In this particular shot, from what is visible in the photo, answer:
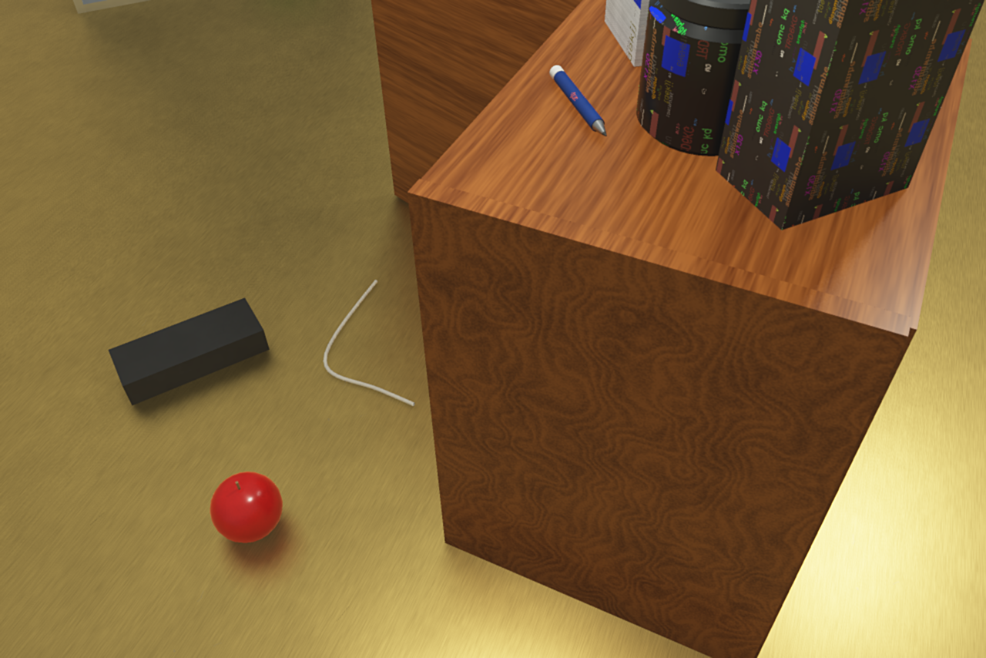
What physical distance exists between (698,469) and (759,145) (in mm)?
214

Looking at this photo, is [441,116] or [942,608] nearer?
[942,608]

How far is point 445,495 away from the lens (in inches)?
29.08

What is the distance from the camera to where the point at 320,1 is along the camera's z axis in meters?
1.605

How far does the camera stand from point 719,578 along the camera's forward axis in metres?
0.636

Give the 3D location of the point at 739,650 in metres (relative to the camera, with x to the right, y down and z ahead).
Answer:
(0.200, 0.261, 0.692)

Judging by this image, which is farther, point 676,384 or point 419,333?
point 419,333

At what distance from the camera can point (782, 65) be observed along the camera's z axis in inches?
17.24

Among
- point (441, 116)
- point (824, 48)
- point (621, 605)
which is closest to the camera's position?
point (824, 48)

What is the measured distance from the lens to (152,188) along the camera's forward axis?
119.9cm

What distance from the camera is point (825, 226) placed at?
483 millimetres

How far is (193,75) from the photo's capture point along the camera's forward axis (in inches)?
55.84

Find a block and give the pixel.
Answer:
(188, 350)

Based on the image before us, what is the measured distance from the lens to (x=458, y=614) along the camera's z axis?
29.53 inches

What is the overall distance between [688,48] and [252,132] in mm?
952

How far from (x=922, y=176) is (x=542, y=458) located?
12.40 inches

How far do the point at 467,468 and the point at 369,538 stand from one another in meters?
0.170

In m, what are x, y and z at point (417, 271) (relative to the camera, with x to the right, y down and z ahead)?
(-0.049, -0.037, 0.555)
